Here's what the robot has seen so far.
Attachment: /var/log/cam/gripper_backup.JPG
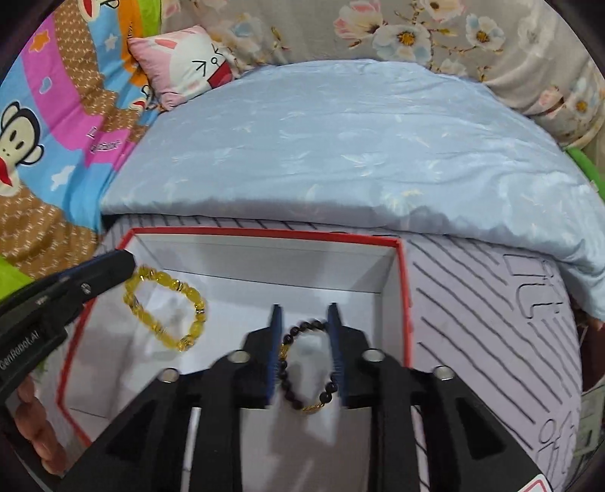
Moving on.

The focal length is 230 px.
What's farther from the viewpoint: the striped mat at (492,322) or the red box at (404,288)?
the striped mat
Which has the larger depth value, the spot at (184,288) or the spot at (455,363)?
the spot at (184,288)
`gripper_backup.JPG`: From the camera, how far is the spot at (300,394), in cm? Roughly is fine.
about 14 cm
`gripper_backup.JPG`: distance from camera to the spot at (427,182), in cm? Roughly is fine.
about 21 cm
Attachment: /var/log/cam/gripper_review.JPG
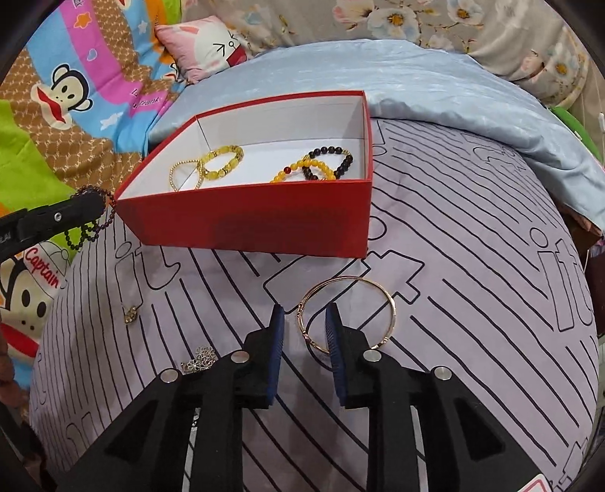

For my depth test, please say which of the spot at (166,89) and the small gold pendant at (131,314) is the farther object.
the spot at (166,89)
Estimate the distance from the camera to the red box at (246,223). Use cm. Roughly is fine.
about 15 cm
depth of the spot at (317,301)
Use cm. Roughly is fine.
about 15 cm
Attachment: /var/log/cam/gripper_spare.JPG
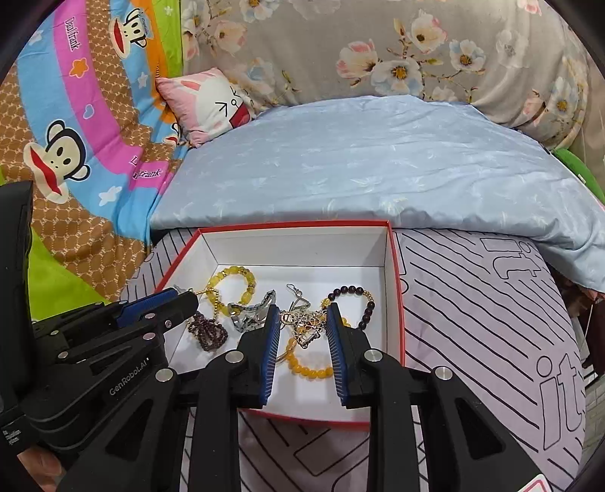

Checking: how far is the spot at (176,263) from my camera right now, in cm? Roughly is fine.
about 24 cm
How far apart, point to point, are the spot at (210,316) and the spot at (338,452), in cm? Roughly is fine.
about 20 cm
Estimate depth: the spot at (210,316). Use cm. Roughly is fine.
about 25 cm
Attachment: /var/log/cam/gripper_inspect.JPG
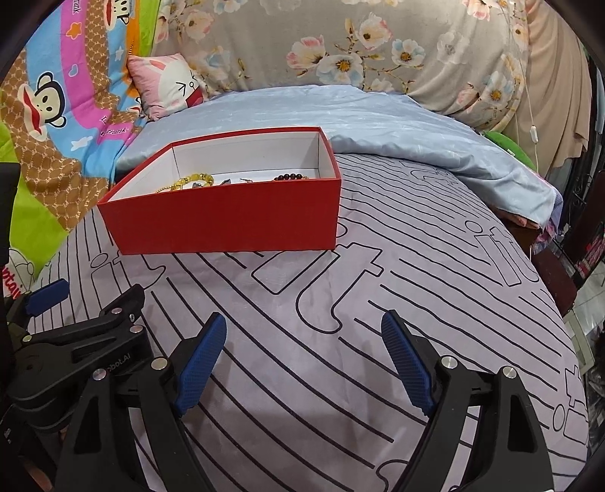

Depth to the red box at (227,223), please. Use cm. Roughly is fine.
about 18 cm
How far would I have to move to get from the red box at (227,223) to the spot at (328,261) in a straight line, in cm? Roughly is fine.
about 9 cm
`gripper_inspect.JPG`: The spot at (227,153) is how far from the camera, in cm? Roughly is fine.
about 31 cm
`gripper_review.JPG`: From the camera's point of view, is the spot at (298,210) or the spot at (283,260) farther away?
the spot at (283,260)
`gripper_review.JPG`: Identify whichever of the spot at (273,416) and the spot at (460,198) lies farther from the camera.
the spot at (460,198)
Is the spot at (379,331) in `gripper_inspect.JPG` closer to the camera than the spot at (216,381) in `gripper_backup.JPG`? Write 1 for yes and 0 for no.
0
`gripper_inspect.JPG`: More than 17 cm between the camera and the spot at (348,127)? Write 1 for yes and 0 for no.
1
